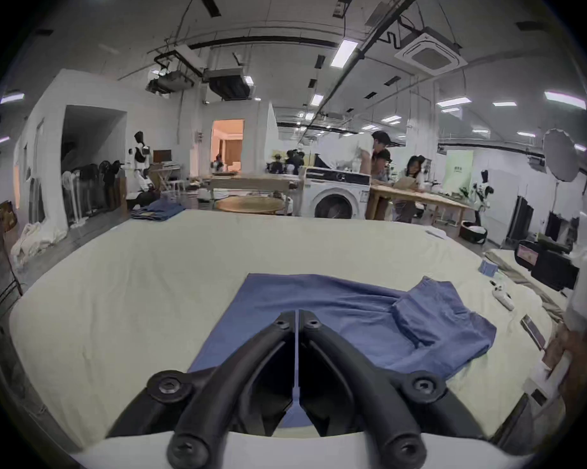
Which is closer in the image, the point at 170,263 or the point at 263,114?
the point at 170,263

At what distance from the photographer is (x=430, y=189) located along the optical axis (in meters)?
3.54

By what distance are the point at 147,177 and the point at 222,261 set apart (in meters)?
3.61

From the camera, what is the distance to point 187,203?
11.221 ft

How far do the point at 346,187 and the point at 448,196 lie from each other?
4.17 metres

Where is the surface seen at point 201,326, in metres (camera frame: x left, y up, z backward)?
(0.170, -0.173, -0.282)

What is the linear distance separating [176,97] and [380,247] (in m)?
6.89

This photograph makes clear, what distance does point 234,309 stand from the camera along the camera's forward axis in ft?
1.10

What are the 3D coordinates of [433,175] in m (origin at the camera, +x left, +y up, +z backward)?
(-5.048, 2.083, -5.023)

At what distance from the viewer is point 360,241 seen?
74.1 cm

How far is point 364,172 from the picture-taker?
183.0 centimetres

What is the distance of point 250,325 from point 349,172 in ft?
4.60

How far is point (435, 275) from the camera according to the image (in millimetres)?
496

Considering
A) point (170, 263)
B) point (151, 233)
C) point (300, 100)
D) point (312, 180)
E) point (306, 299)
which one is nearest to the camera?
point (306, 299)

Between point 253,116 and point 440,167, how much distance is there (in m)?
6.77

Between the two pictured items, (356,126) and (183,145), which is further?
(356,126)

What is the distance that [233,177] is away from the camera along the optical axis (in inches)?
57.34

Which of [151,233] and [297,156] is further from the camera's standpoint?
[297,156]

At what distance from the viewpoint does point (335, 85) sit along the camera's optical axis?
437.6 centimetres

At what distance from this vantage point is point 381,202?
224.5 cm

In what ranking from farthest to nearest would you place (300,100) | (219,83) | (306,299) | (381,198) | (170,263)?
(300,100), (219,83), (381,198), (170,263), (306,299)

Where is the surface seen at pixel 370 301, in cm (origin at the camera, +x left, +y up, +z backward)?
(-17.8, -15.6, -37.9)

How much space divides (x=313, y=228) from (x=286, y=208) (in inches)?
38.19
